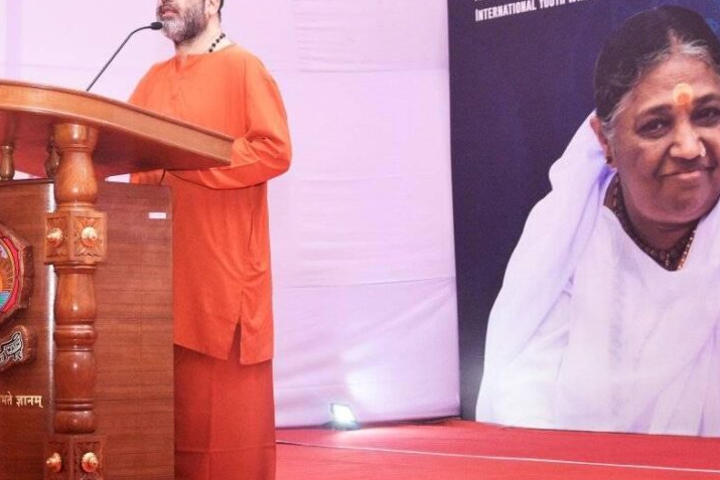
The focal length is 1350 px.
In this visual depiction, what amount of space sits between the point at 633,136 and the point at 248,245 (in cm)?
433

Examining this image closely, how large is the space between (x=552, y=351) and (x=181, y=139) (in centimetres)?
510

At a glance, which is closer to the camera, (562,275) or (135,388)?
(135,388)

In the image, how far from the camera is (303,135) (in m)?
8.04

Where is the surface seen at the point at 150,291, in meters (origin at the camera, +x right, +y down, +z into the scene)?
(-0.48, 0.12, 3.06)

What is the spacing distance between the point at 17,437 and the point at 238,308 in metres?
0.68

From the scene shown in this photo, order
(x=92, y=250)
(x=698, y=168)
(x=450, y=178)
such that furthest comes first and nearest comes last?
1. (x=450, y=178)
2. (x=698, y=168)
3. (x=92, y=250)

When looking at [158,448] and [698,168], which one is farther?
[698,168]

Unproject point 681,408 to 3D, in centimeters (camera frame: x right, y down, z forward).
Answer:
(168, 88, 714)

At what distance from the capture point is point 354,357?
813cm

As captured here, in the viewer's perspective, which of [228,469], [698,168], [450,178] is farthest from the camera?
[450,178]

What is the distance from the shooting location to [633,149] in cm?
737

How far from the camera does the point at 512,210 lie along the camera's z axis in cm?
808

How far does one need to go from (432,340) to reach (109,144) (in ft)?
17.9

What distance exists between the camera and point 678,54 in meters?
7.27

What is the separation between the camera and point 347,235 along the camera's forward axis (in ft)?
26.6

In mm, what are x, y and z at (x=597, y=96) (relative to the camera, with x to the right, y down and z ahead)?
(1335, -809, 7639)

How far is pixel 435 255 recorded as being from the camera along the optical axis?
27.4ft

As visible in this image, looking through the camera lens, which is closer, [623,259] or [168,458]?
[168,458]

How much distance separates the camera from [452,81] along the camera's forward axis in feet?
27.8

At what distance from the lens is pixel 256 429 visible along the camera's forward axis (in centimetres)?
344

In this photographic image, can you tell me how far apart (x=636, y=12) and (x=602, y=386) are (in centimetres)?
208

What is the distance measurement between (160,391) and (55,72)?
488 centimetres
